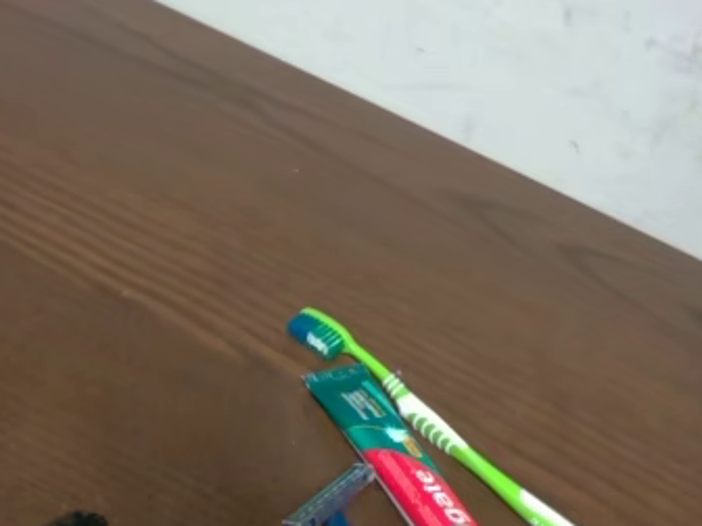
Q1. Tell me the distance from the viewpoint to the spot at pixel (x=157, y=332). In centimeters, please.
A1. 31.7

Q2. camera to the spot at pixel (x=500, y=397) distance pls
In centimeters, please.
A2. 35.0

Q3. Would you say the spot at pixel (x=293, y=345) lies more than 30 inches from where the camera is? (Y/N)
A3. N.

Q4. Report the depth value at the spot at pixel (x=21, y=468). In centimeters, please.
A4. 24.6

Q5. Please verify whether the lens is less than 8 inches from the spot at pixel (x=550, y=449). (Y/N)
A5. N.

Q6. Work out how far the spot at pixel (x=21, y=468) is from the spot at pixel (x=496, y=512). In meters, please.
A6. 0.188

